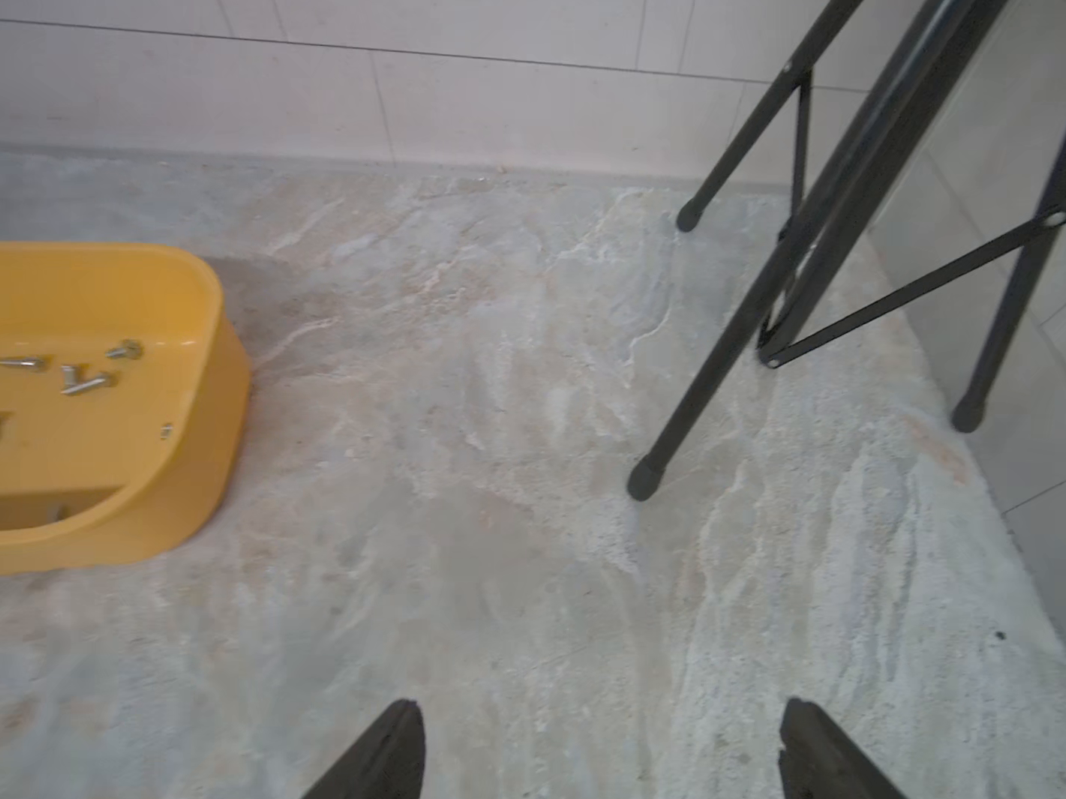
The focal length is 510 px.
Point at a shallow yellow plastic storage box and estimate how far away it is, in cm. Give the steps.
Pixel: (115, 459)
Endpoints: (75, 244), (75, 566)
Span in the image = 566 - 244 = 322 px
Physical span: about 17.1 cm
Depth = focal length * physical span / span in the image = 510 * 17.1 / 322 = 27.1 cm
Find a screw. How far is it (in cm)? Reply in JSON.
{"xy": [34, 362], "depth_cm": 30.9}
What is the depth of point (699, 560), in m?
0.299
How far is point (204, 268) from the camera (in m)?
0.288
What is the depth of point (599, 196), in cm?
45.3
